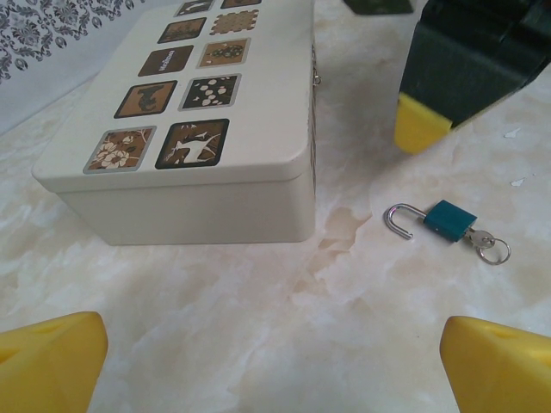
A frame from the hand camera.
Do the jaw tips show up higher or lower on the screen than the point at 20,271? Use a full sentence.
The jaw tips are lower in the photo.
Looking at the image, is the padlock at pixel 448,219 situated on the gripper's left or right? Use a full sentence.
Relative to the end effector, the padlock at pixel 448,219 falls on the right.
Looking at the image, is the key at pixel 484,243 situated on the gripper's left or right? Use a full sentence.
Relative to the end effector, the key at pixel 484,243 falls on the right.
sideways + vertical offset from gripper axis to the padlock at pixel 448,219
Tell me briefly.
Move the gripper 0.114 metres right and 0.030 metres down.
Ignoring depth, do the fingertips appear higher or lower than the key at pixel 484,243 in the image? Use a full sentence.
In the image, the fingertips appear lower than the key at pixel 484,243.
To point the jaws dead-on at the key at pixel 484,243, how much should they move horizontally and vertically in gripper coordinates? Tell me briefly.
Shift 0.134 metres right and 0.041 metres down.
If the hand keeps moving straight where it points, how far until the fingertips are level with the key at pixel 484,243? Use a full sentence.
Projected onto the approach axis, the distance from the fingertips to the key at pixel 484,243 comes to 0.113 metres.
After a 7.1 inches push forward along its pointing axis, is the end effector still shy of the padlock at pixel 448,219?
no
